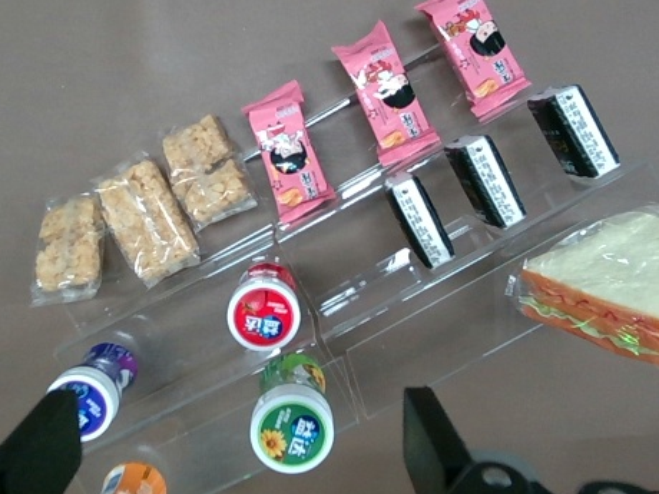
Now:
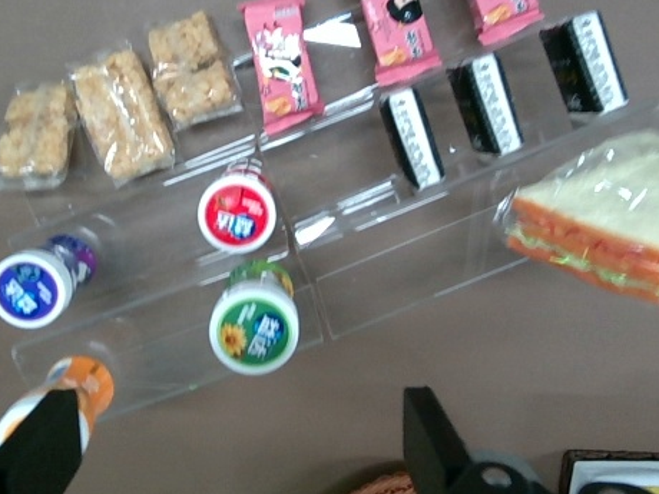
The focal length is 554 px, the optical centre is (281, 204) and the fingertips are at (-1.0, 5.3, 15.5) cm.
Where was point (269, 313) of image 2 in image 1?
[304, 416]
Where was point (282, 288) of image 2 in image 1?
[314, 384]
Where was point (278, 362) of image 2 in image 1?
[319, 458]
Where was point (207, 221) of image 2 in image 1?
[236, 325]
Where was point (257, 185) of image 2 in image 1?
[279, 287]
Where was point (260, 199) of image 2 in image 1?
[283, 300]
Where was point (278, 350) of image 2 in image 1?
[317, 448]
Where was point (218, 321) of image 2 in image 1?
[257, 427]
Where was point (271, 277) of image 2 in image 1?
[302, 373]
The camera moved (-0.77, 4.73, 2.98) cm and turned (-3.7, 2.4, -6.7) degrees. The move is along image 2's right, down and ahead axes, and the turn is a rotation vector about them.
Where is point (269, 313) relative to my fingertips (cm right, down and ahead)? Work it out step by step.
Same point in image 1: (304, 416)
Lens distortion: small
Without the rotation = (304, 416) rotated by (3.7, -2.4, 6.7) degrees = (258, 376)
Shift in y = 376 - 313 = 63 px
Pixels from centre = 376 - 204 = 172 px
Depth = (focal length · move down - pixels from centre · move ahead) / shift = (554 · 4.73 - 172 · 2.98) / 63 = (2620.42 - 512.56) / 63 = 2107.86 / 63 = 33.5 cm
Right of the camera = (x - centre x) · depth / focal length = (269 - 281) · 33.5 / 554 = -0.7 cm
Down from the camera = (y - centre y) · depth / focal length = (313 - 204) · 33.5 / 554 = 6.6 cm
From the fingertips = (right, down, depth) - fingertips = (-0.7, 6.6, 33.5) - (-1.0, 5.3, 15.5) = (0.3, 1.3, 18.0) cm
Between the fingers? no
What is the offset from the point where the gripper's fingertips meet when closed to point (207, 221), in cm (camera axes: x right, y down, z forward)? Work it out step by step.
Same point in image 1: (236, 325)
Lens distortion: small
Without the rotation = (236, 325) rotated by (3.7, -2.4, 6.7) degrees = (202, 281)
Shift in y = 281 - 221 = 60 px
Pixels from centre = 281 - 204 = 77 px
Depth = (focal length · move down - pixels from centre · move ahead) / shift = (554 · 4.73 - 77 · 2.98) / 60 = (2620.42 - 229.46) / 60 = 2390.96 / 60 = 39.8 cm
Right of the camera = (x - centre x) · depth / focal length = (207 - 281) · 39.8 / 554 = -5.3 cm
Down from the camera = (y - centre y) · depth / focal length = (221 - 204) · 39.8 / 554 = 1.2 cm
From the fingertips = (right, down, depth) - fingertips = (-5.3, 1.2, 39.8) - (-1.0, 5.3, 15.5) = (-4.3, -4.1, 24.3) cm
Between the fingers? no
